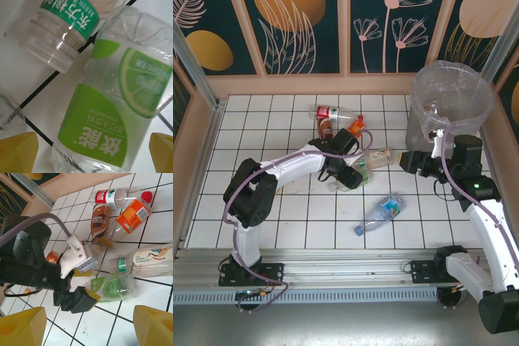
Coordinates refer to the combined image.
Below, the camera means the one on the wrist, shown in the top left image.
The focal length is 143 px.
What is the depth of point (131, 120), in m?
0.09
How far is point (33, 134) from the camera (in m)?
0.09
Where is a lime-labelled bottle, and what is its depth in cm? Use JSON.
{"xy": [121, 108], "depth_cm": 8.7}
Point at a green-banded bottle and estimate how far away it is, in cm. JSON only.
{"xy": [63, 28], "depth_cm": 8.9}
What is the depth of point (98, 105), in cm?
8.7
